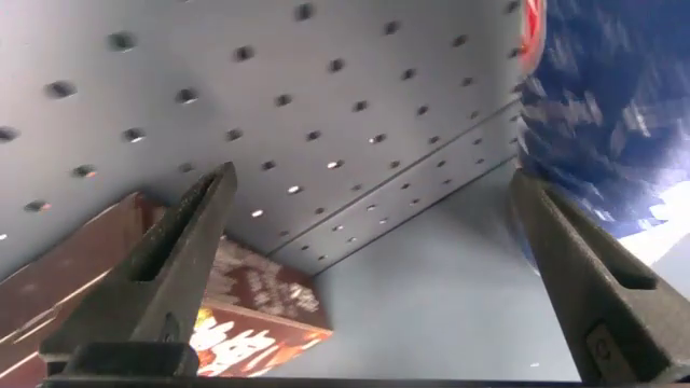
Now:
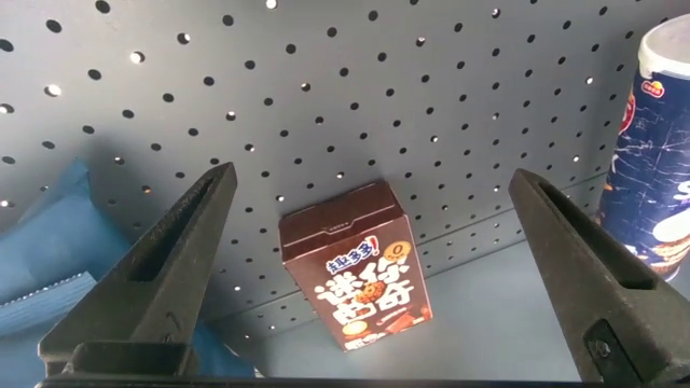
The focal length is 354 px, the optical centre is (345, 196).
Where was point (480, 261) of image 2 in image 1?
[398, 231]
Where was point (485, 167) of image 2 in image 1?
[339, 114]
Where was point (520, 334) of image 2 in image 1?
[456, 339]
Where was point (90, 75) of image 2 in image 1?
out of view
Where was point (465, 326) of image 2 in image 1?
[381, 333]
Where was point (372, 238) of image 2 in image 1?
hidden
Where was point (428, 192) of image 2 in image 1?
[248, 180]
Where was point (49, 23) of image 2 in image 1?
out of view
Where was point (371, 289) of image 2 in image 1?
hidden
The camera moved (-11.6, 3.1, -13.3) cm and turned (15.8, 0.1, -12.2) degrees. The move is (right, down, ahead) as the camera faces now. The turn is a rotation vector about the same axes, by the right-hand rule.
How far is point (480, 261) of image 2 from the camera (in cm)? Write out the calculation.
Same point in image 1: (398, 231)
Lens distortion: small
Without the rotation = (398, 231) rotated by (-15.8, -0.1, 12.2) degrees = (381, 346)
Parallax in x = 381 - 480 = -99 px
Pixels from centre = 381 - 345 = 36 px
Depth = (focal length * move right - pixels from centre * move ahead) / parallax = (354 * (-11.6) - 36 * (-13.3)) / (-99) = (-4106.4 - (-478.8)) / (-99) = -3627.6 / (-99) = 36.6 cm
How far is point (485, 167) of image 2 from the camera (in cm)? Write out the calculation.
Same point in image 1: (339, 114)
Lens distortion: small
Without the rotation = (339, 114) rotated by (-15.8, -0.1, 12.2) degrees = (345, 213)
Parallax in x = 345 - 485 = -140 px
Pixels from centre = 345 - 345 = 0 px
Depth = (focal length * move right - pixels from centre * move ahead) / parallax = (354 * (-11.6) - 0 * (-13.3)) / (-140) = (-4106.4 - 0) / (-140) = -4106.4 / (-140) = 29.3 cm
